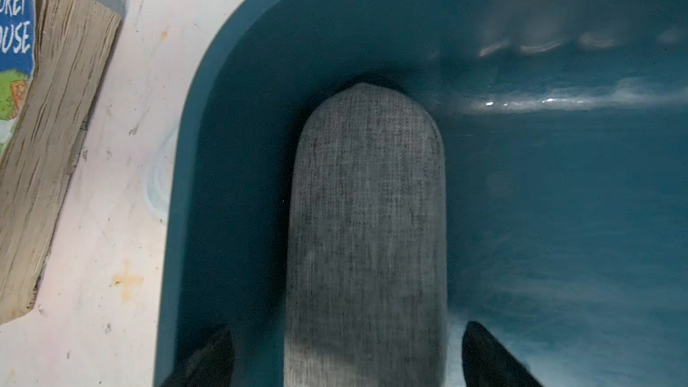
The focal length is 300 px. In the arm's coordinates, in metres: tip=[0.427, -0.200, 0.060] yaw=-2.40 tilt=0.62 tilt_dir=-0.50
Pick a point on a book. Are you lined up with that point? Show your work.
Book: at (28, 34)
Spot straight below the gripper: (354, 311)
Gap right in the picture ~ -0.184 m
Gap up in the picture ~ 0.123 m
Picture right, in the arm's axes = (cos(yaw), sin(yaw)) = (cos(-2.40), sin(-2.40)) = (-0.737, -0.675)
Picture up, in the arm's axes = (-sin(yaw), cos(yaw)) = (0.675, -0.737)
Move = gap right * picture right + gap up * picture up = -0.184 * (-0.737, -0.675) + 0.123 * (0.675, -0.737) = (0.219, 0.034) m
Target = tip + move = (0.427, -0.200) + (0.219, 0.034) = (0.646, -0.166) m
Distance to move = sqrt(0.219**2 + 0.034**2) = 0.222 m
Lined up (within 0.02 m)? 0.222 >= 0.02, so no
